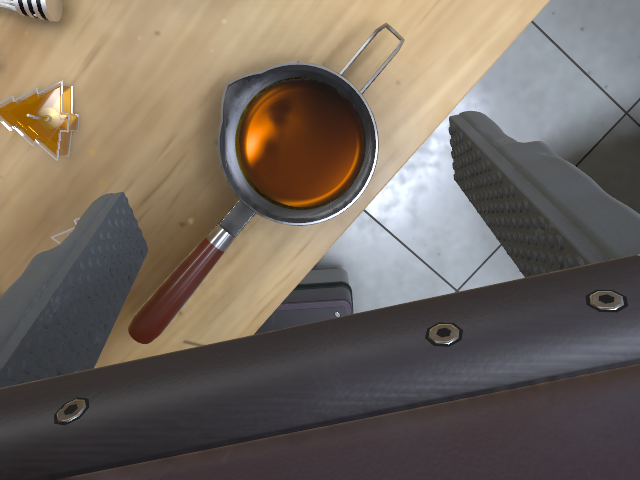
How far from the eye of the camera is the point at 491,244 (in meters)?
1.11

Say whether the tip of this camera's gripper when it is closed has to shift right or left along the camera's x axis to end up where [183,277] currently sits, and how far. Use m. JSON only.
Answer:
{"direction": "left", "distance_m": 0.064}

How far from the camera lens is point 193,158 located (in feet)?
1.07

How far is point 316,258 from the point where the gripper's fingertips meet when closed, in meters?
0.16

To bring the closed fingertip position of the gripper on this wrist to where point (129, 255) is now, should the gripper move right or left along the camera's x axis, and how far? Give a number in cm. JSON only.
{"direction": "left", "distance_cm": 5.2}

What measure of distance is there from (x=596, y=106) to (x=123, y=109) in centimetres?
100.0

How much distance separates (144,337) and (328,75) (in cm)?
17.2

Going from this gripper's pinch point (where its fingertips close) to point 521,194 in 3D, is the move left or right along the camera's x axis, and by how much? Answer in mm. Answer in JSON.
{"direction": "right", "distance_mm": 55}

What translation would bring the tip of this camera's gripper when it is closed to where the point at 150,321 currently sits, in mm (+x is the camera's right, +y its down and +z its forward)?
(-83, 63, 109)

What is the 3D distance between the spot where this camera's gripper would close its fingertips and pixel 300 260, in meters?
0.16

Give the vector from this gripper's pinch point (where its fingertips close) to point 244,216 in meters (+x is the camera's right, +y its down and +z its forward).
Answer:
(-0.031, 0.006, 0.108)

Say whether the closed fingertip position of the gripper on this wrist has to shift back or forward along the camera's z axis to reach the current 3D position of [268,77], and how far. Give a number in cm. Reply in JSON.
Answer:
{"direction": "forward", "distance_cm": 9.6}

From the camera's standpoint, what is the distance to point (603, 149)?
3.497 feet

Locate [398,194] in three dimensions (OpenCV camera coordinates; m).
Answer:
(0.159, -0.092, 1.089)

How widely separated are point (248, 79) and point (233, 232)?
0.08 m

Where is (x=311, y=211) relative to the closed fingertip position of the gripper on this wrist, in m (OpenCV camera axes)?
(0.005, 0.002, 0.122)

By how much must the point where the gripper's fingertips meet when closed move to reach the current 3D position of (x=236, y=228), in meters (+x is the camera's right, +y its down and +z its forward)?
(-0.036, 0.012, 0.109)

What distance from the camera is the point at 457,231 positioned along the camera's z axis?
110.1cm

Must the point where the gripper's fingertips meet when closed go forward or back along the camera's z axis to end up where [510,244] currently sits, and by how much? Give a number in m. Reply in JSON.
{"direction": "back", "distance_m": 0.047}

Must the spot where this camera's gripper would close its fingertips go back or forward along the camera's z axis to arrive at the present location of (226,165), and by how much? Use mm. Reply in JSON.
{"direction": "forward", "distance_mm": 99}
